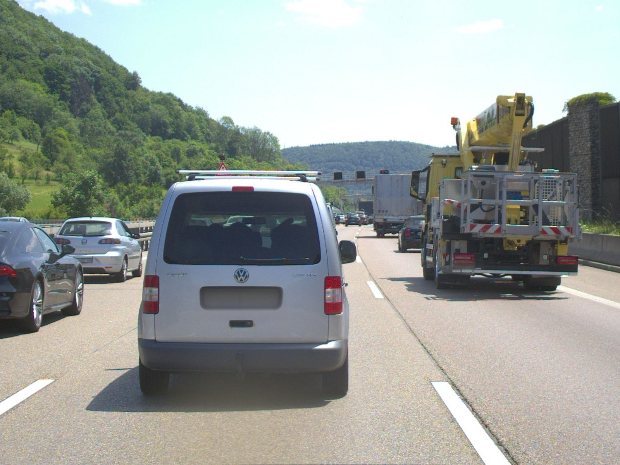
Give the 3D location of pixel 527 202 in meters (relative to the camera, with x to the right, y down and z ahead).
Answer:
(3.91, -0.53, 23.75)

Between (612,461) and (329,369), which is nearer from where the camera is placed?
(612,461)

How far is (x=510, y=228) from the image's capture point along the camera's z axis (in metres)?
23.8

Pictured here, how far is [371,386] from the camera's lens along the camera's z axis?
11.9 metres

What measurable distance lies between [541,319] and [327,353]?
32.1 feet

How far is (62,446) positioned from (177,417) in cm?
144

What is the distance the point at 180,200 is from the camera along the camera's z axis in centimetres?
1028

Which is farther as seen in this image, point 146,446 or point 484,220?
point 484,220

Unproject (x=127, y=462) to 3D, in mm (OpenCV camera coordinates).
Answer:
(-1130, 1417, 8241)

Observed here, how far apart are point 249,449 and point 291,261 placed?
1966 millimetres

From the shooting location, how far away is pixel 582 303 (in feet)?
75.9

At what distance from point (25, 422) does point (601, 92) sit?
45709 millimetres

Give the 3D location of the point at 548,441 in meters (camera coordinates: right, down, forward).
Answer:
(1.62, 1.41, 9.03)

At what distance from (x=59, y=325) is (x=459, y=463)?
1073 centimetres

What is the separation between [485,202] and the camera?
23886mm

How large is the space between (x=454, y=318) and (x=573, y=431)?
10.00 m

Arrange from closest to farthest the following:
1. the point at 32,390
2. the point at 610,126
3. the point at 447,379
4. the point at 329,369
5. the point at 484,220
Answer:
the point at 329,369, the point at 32,390, the point at 447,379, the point at 484,220, the point at 610,126

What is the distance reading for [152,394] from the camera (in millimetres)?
10625

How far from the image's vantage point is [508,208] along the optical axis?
26.4m

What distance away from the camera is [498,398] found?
11126 mm

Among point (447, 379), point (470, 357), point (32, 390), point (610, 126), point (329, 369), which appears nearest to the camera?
point (329, 369)

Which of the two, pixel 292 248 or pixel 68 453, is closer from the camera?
pixel 68 453

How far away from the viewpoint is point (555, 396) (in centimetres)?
1133
